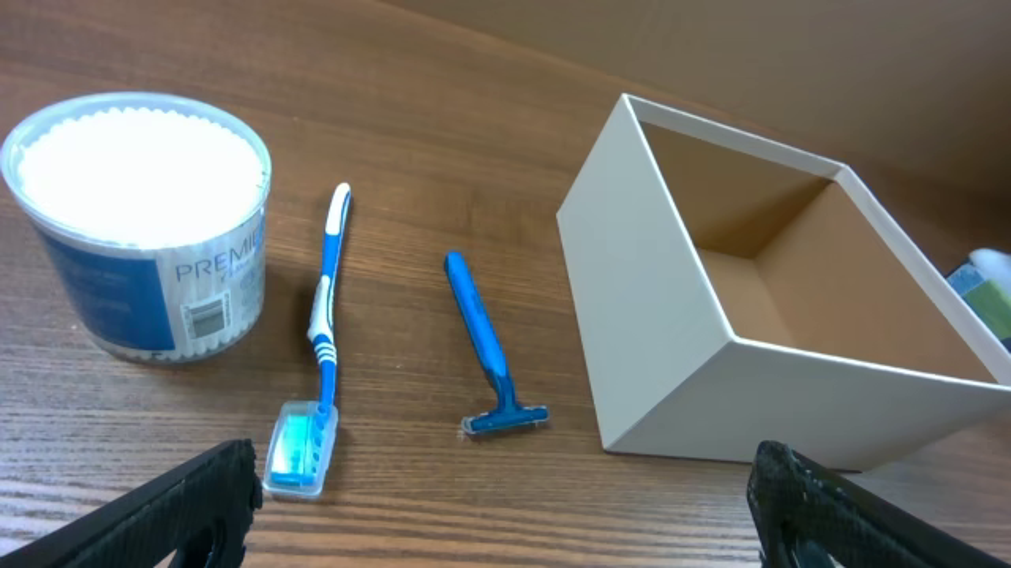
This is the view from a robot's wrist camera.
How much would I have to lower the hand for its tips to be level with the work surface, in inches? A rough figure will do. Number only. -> 5
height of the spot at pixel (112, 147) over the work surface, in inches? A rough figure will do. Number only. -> 3
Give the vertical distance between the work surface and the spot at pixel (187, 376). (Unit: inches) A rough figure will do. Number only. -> 0
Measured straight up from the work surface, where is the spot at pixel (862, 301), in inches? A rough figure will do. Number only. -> 2
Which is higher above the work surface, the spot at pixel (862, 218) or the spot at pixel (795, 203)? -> spot at pixel (862, 218)
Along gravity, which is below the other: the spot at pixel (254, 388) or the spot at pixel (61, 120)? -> spot at pixel (254, 388)
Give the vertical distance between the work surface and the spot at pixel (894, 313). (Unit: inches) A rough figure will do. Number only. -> 3
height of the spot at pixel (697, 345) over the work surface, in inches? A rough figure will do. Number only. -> 3
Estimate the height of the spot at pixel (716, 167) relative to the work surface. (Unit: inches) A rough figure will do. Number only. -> 3
